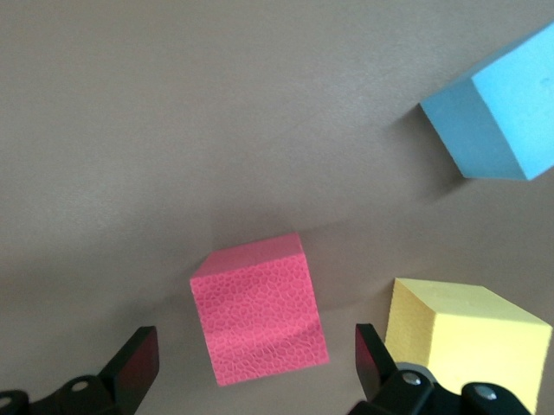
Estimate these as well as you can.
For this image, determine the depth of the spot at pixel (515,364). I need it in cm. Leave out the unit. 17.6
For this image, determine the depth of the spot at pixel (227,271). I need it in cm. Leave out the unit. 17.0
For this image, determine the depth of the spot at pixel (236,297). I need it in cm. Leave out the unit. 16.9
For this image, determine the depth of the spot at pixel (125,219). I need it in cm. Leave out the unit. 22.3
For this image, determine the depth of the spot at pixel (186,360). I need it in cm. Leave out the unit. 23.5
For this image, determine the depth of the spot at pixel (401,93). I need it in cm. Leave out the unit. 21.7
